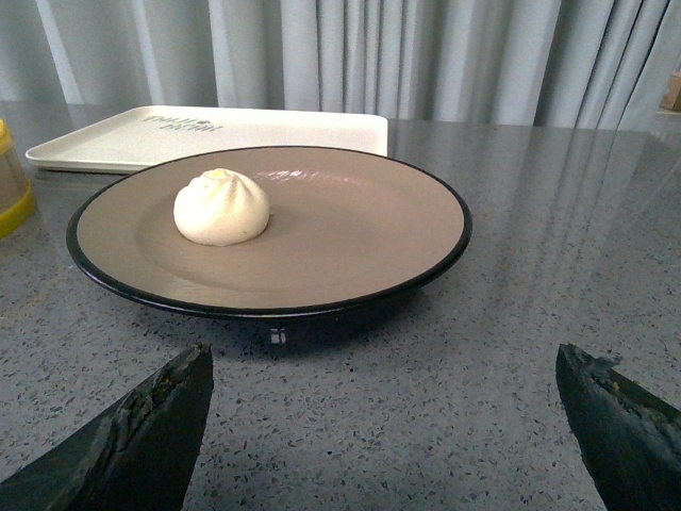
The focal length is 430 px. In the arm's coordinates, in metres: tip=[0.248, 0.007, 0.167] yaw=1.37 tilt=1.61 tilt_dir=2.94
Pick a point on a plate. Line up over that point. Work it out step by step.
Plate: at (351, 230)
Spot straight below the gripper: below the picture
Gap right in the picture ≈ -0.003 m
Gap up in the picture ≈ 0.179 m
Picture right, in the arm's axes = (cos(yaw), sin(yaw)) = (cos(1.37), sin(1.37)) = (0.199, 0.980)
Picture up, in the arm's axes = (-sin(yaw), cos(yaw)) = (-0.980, 0.199)
Move = gap right * picture right + gap up * picture up = -0.003 * (0.199, 0.980) + 0.179 * (-0.980, 0.199) = (-0.176, 0.033) m
Goal = tip + move = (0.248, 0.007) + (-0.176, 0.033) = (0.072, 0.040) m
Distance to move = sqrt((-0.176)^2 + 0.033^2) = 0.179 m
Lined up to begin with (within 0.02 m)? 0.179 >= 0.02, so no
